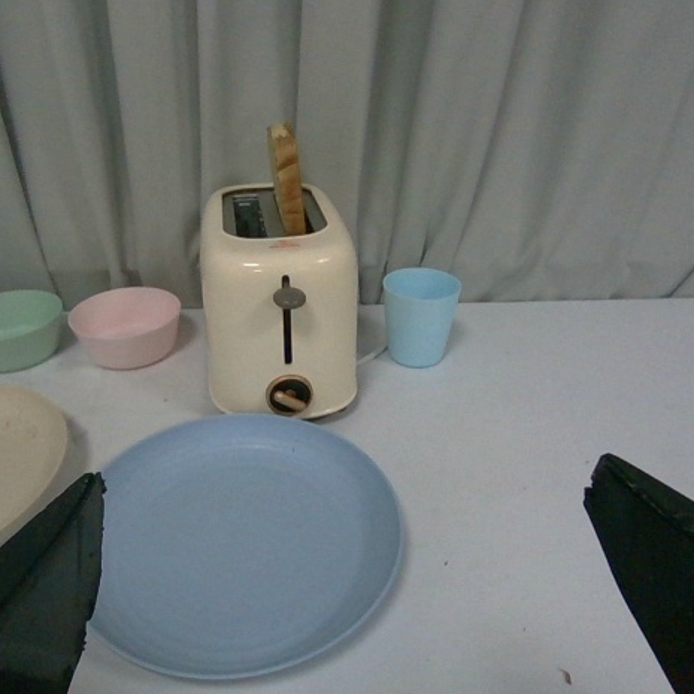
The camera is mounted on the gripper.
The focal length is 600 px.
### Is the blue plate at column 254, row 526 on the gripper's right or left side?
Left, that's it.

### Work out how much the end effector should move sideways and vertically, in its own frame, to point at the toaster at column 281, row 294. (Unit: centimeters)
The gripper should go 0.4 cm to the left and 12.3 cm down.

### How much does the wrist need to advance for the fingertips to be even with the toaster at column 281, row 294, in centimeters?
Roughly 33.1 cm ahead of the tips.

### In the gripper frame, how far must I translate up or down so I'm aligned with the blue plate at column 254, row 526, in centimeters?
Roughly 25.6 cm down.

